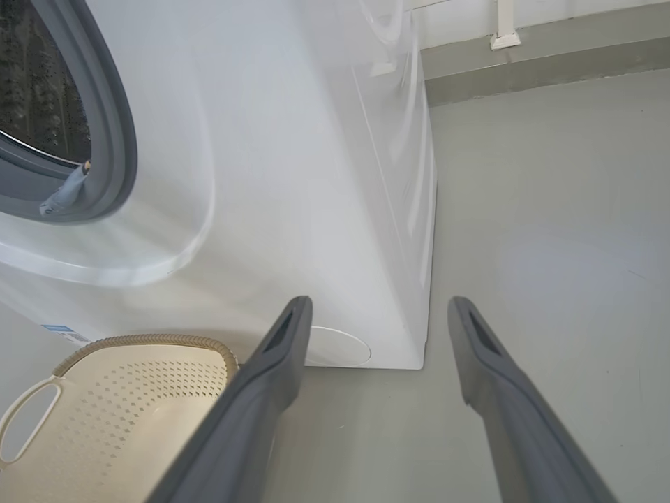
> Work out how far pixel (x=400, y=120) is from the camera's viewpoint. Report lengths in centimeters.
About 34.7 centimeters.
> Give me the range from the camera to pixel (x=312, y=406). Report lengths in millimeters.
It's 440 millimeters away.
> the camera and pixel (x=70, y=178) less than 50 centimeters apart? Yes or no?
yes
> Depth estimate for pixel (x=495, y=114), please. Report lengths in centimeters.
Maybe 77.3 centimeters.
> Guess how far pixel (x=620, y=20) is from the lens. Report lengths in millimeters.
723 millimeters, roughly.
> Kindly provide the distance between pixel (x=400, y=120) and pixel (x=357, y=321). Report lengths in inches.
About 8.3 inches.
